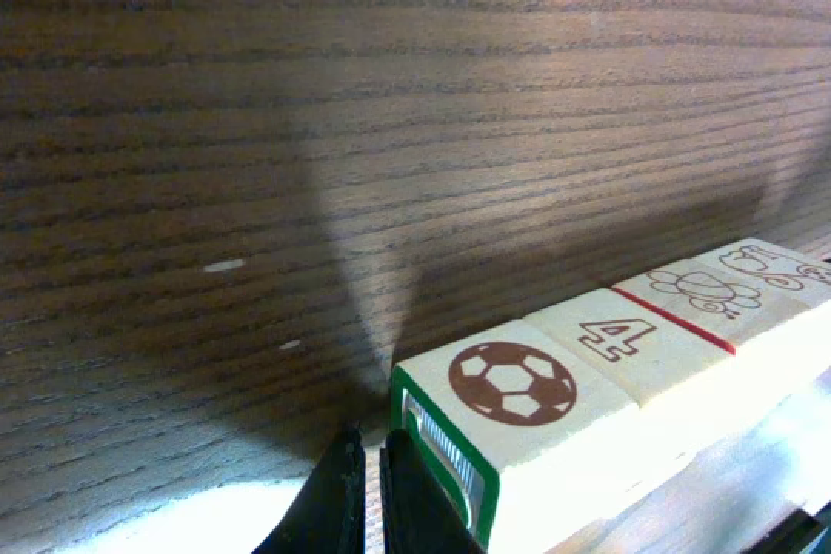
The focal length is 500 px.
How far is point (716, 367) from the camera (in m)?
0.10
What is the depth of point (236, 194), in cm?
6.5
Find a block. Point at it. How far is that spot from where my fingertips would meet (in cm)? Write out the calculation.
Where the fingertips would meet: pixel (368, 454), depth ≈ 9.5 cm
Block: pixel (520, 423), depth ≈ 8.0 cm
Forward = object depth − fingertip depth = 8.0 − 9.5 = -1.5 cm
Right of the fingertips ≈ 2.5 cm
Down from the fingertips ≈ -1.0 cm
Straight-line distance = √(forward² + right² + down²) = √((-1.5)² + 2.5² + (-1.0)²) = 3.1 cm
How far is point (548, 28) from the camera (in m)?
0.08
